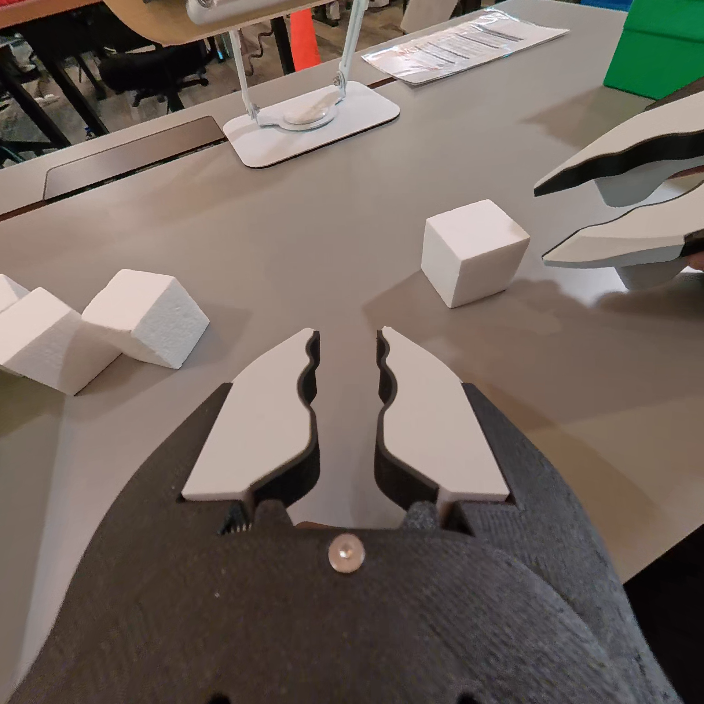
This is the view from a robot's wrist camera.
**Question:** In this image, is point (646,364) over 300 millimetres away from the camera?
**Answer:** no

**Question:** please estimate depth for point (19,61)
Say it as you would aloud.
**Answer:** three thousand one hundred sixty-five millimetres

**Question:** I'd like the distance from the camera to point (387,19). Say it as you would aloud.
**Answer:** three thousand seventy-four millimetres

**Question:** At what distance from the camera does point (438,275) appear? Say it as you would aloud.
**Answer:** two hundred twenty-two millimetres

**Question:** As seen in the photo, which lies farther from the camera: point (23,62) or point (596,396)?
**Answer:** point (23,62)

**Question:** Tell me the distance between point (596,396) and point (470,479). Say it as you would aloud.
**Answer:** one hundred sixty-six millimetres

**Question:** In three-dimensional space, how far apart are point (19,61) and point (438,275)? Say it as you would aloud.
**Answer:** five thousand five hundred seventy-seven millimetres

**Question:** Estimate the distance between the camera and point (470,479). Say it as you would aloud.
**Answer:** sixty-six millimetres

